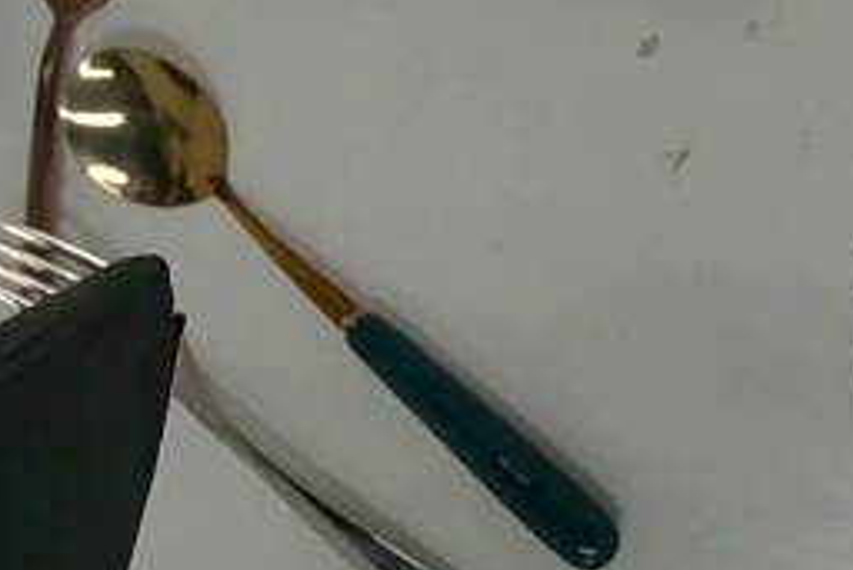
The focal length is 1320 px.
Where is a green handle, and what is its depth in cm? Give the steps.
Position in the image: (494, 448)
Endpoints: (363, 314), (608, 559)
Apparent span = sqrt((608 - 363)**2 + (559 - 314)**2) = 346 px
Actual span ~ 8.4 cm
Distance = focal length * actual span / apparent span = 1320 * 8.4 / 346 = 32.0 cm
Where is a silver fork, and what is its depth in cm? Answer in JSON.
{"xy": [18, 265], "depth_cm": 37.0}
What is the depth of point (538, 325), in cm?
32.2
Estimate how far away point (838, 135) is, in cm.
29.8
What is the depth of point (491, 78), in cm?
32.5
